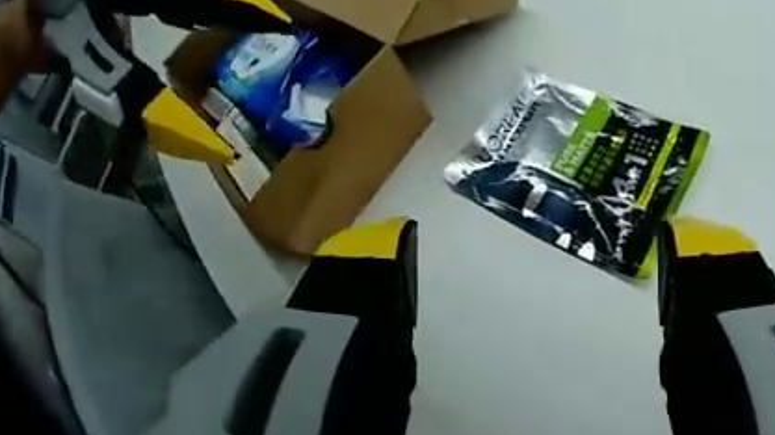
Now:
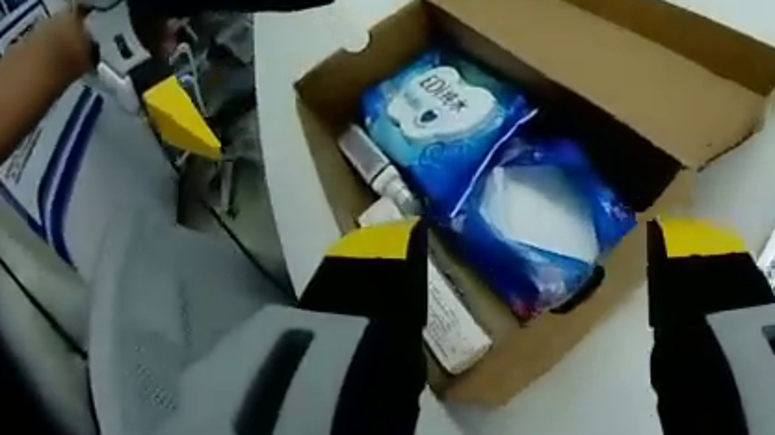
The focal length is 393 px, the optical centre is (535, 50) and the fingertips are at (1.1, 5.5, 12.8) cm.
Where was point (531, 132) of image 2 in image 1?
[316, 55]
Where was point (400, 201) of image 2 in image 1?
[242, 129]
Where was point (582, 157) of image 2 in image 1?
[342, 61]
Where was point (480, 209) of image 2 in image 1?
[283, 113]
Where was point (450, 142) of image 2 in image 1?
[267, 75]
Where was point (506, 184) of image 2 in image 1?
[300, 93]
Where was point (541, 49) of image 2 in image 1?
out of view
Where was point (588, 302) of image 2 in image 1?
[332, 141]
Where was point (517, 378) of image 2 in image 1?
[292, 203]
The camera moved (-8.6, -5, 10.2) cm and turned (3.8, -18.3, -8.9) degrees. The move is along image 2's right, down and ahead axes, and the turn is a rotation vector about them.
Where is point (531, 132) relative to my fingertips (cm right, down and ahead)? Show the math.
Same point in image 1: (316, 55)
Lens distortion: too large to triangulate
Depth ~ 25.0 cm
Right of the camera = (x - centre x) * depth / focal length = (531 - 535) * 25.0 / 393 = -0.3 cm
Down from the camera = (y - centre y) * depth / focal length = (132 - 50) * 25.0 / 393 = 5.2 cm
From the fingertips = (right, down, depth) - fingertips = (-0.3, 5.2, 25.0) - (1.1, 5.5, 12.8) = (-1.4, -0.3, 12.2) cm
Between the fingers? no
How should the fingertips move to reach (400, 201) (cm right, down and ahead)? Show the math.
Same point in image 1: (242, 129)
Lens distortion: too large to triangulate
Depth ~ 26.6 cm
Right of the camera ~ -10.1 cm
Down from the camera ~ 11.3 cm
From the fingertips = (right, down, depth) - fingertips = (-10.1, 11.3, 26.6) - (1.1, 5.5, 12.8) = (-11.2, 5.8, 13.8) cm
Between the fingers? no
